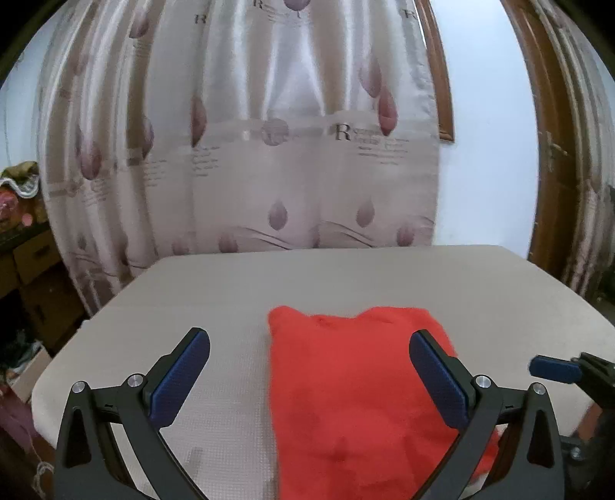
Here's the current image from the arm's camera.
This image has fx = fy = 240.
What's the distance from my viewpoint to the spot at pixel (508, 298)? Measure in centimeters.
37cm.

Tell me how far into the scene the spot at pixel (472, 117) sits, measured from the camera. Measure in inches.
20in.

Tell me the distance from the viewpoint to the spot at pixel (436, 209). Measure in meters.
0.62m.

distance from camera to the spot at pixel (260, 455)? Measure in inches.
6in.

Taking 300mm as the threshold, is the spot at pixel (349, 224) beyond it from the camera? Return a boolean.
True

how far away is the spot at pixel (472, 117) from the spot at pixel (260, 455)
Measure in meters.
0.90m.

